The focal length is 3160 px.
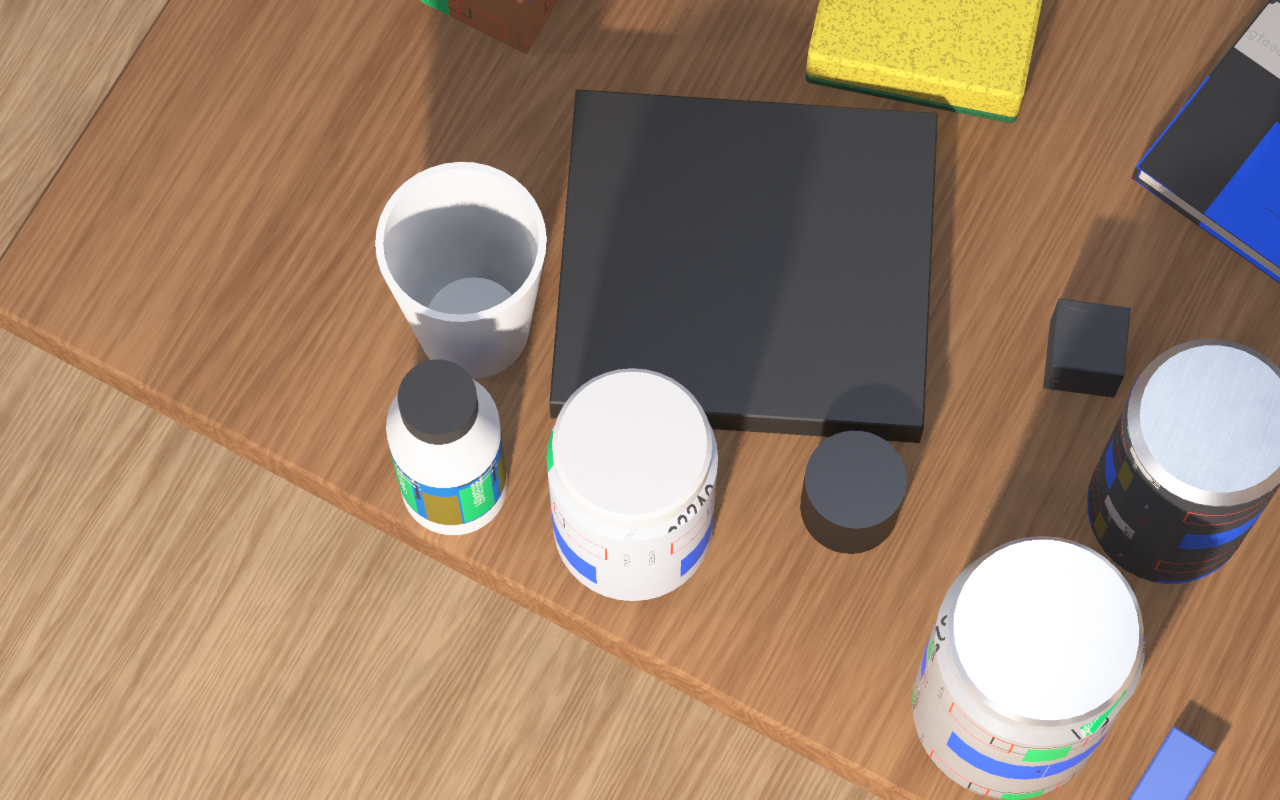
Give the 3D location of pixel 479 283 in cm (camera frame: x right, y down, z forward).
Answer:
(-6.7, -4.9, 132.5)

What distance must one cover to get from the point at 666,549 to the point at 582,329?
12.5 cm

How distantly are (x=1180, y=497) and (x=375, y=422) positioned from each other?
33.9 centimetres

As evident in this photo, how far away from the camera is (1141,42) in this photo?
4.475ft

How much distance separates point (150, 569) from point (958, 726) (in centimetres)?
89.4

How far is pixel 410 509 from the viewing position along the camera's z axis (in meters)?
1.29

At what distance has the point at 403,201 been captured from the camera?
124.0 centimetres

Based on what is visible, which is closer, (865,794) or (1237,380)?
(1237,380)

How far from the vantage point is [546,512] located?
1.30 meters

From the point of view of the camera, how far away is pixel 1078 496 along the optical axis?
51.21 inches

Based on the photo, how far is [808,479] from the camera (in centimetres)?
126.3

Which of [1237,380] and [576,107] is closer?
[1237,380]

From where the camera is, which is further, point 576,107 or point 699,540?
point 576,107

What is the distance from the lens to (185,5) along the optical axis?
137.0 cm

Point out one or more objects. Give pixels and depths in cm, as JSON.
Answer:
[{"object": "cylinder", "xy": [852, 492], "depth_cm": 126.1}, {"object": "box", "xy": [751, 259], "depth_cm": 131.0}]

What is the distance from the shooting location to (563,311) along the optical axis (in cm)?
130.3

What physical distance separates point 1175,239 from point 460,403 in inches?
13.17

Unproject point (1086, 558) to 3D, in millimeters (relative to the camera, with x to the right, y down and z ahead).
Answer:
(164, 58, 1157)
